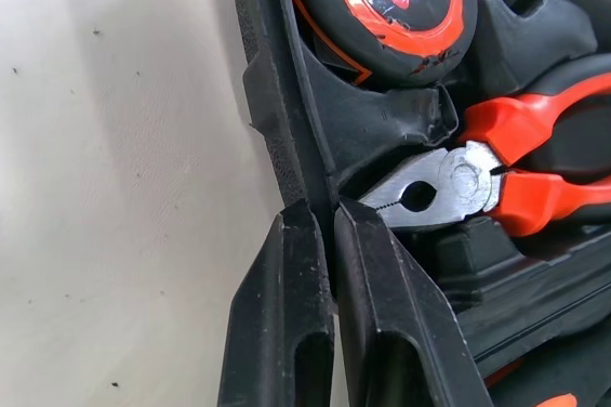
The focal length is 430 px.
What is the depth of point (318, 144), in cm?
9.2
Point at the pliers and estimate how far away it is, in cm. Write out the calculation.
Position in the image: (440, 186)
Edge pixels: (491, 99), (518, 235)
Span in pixels = √((518 - 491)² + (235 - 99)²) = 139 px
True span ≈ 3.9 cm
Distance = focal length × true span / span in pixels = 430 × 3.9 / 139 = 12.1 cm
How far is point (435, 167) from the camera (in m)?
0.111
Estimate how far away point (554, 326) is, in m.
0.117
